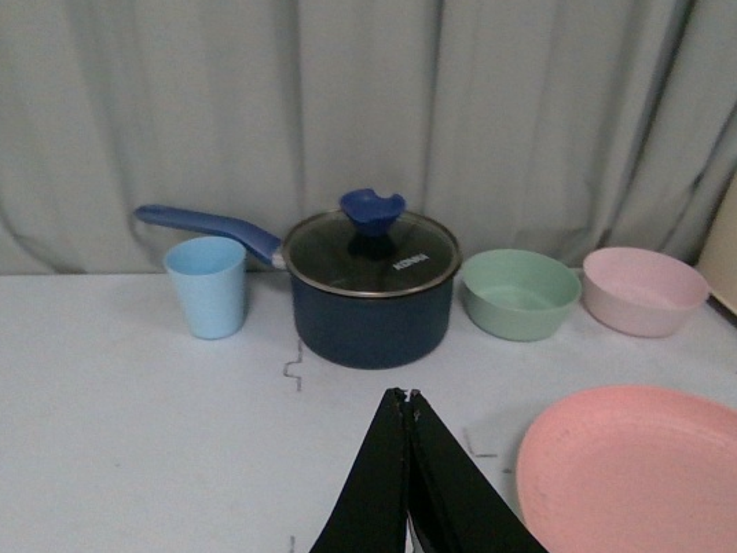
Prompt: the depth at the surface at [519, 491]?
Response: about 14.6 inches

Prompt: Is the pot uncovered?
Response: No, the pot has a glass lid on it.

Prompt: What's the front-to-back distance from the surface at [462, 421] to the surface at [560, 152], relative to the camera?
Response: about 4.5 inches

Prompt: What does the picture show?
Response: A white table holds a light blue cup, a dark blue pot with a lid, a green bowl, a pink bowl and a pink plate, with a dark gripper in the foreground.

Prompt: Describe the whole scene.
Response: A white tabletop stands in front of a pale grey curtain, with a light blue cup, a lidded dark blue pot, a green bowl and a pink bowl lined up toward the back. A pink plate sits at the lower right, partly out of view. The dark, pointed tips of a gripper reach in from the bottom of the picture.

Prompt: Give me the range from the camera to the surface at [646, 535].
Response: about 14.5 inches

